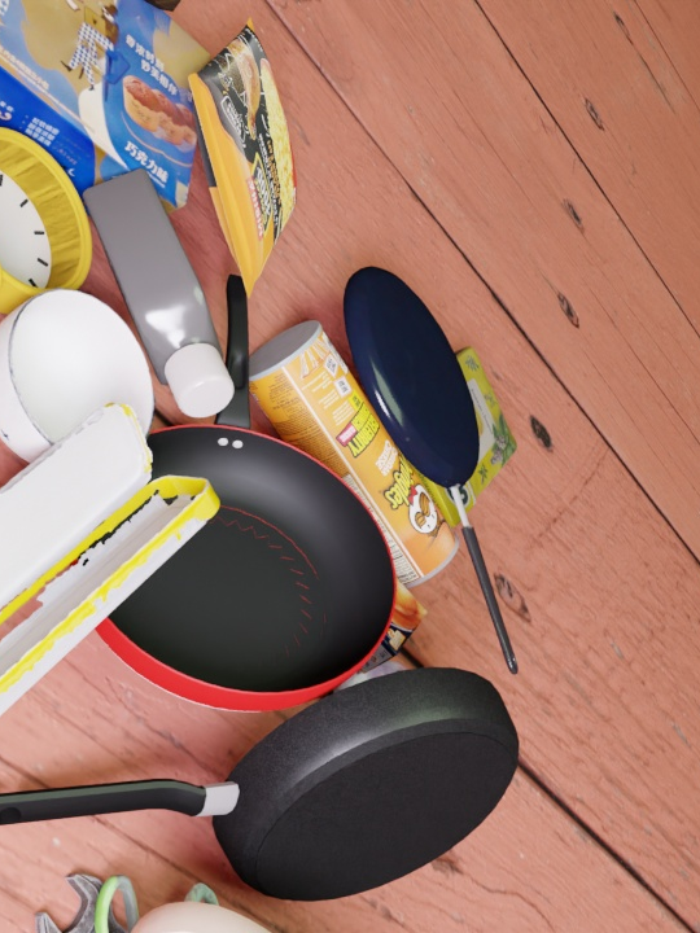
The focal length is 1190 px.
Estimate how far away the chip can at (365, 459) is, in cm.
94.1
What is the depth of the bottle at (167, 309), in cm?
77.0
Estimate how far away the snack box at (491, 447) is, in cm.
109.9
